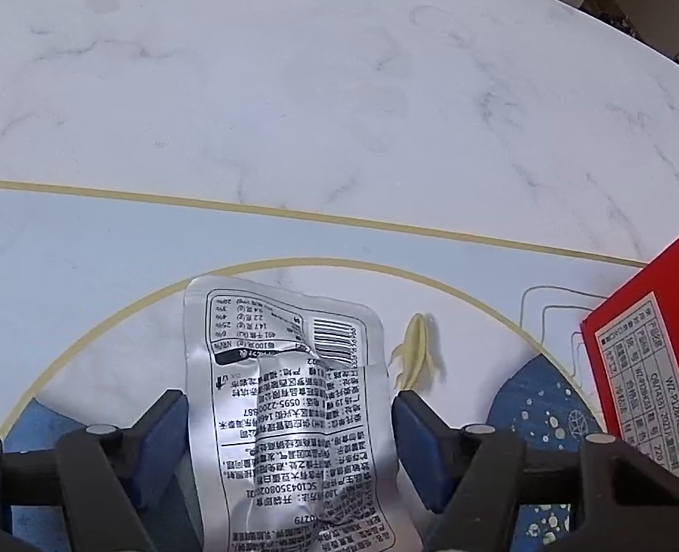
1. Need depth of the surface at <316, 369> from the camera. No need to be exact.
approx. 0.16 m
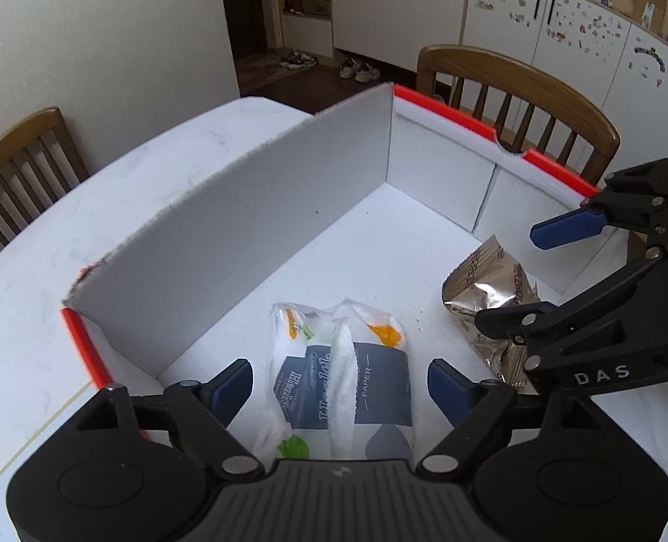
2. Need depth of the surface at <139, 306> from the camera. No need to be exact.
approx. 0.18 m
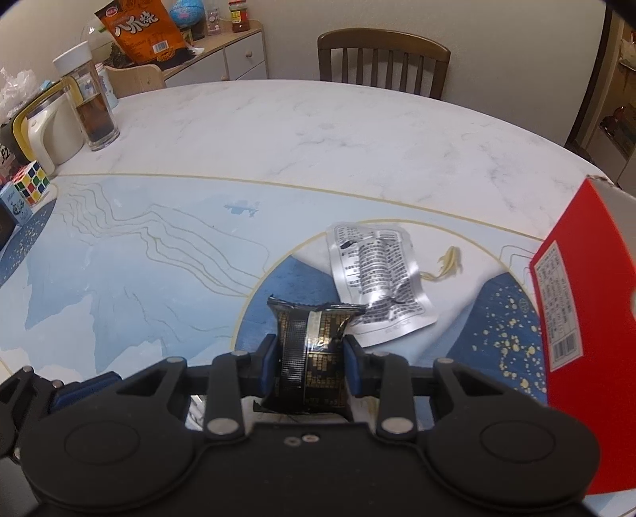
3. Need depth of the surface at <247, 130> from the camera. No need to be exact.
approx. 0.36 m
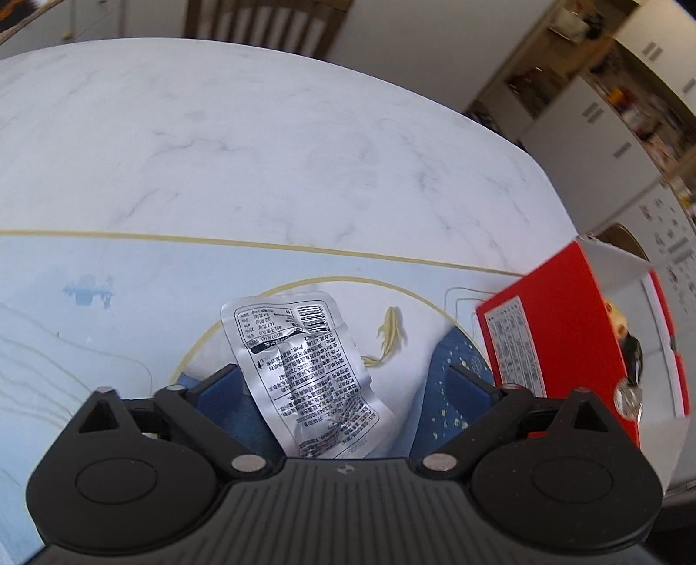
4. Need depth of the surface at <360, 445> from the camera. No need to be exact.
approx. 0.17 m
